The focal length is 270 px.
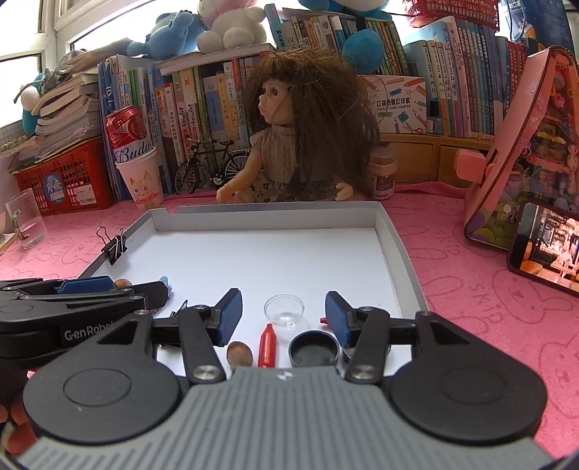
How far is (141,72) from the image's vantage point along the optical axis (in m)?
0.39

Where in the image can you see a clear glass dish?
(284,310)

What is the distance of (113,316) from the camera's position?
112 millimetres

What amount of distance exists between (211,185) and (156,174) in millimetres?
102

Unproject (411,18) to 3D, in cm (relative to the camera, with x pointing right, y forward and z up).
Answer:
(25.2, 37.1, 42.6)

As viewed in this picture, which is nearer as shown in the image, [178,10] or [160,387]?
[160,387]

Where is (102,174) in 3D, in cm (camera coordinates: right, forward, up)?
(-37.7, 45.3, 11.5)

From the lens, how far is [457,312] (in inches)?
7.42

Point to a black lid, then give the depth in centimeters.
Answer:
(314, 349), 17.1 centimeters

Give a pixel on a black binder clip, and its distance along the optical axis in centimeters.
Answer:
(115,246), 26.2 centimeters

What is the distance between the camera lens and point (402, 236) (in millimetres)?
299

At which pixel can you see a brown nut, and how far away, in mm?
(240, 354), 163 mm

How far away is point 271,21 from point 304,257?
1.342ft

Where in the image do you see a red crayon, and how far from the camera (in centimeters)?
(268, 345), 17.3 centimeters

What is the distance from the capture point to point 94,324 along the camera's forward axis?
3.76 inches

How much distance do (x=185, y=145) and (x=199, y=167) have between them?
59 mm

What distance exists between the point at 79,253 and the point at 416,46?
0.64 metres

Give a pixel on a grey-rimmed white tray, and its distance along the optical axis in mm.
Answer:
(402, 250), 220 mm

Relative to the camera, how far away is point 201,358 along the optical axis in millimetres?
62

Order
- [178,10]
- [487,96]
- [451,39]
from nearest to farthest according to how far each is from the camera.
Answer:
1. [451,39]
2. [487,96]
3. [178,10]

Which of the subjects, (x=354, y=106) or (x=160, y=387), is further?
(x=354, y=106)

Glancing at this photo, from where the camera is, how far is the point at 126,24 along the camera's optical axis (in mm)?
487

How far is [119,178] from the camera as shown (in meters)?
0.47
